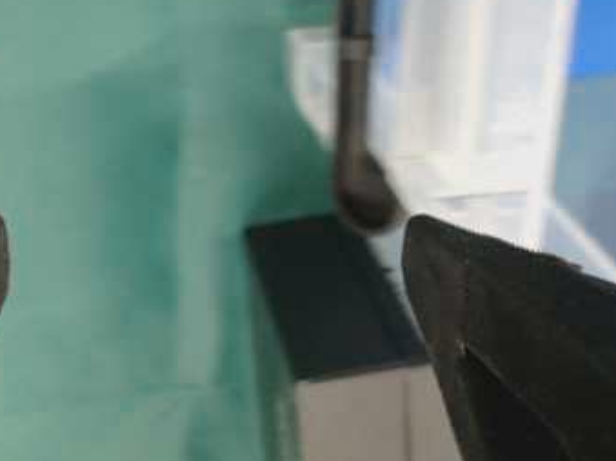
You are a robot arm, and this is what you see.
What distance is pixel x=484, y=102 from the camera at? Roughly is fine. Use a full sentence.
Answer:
From where the picture was taken, pixel x=484, y=102 is about 0.21 m away.
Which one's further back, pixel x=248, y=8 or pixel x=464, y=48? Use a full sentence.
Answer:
For pixel x=248, y=8 versus pixel x=464, y=48, the deeper object is pixel x=248, y=8.
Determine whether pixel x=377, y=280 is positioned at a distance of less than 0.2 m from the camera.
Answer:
Nope
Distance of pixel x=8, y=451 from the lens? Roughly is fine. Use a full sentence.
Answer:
Pixel x=8, y=451 sits 0.41 m from the camera.
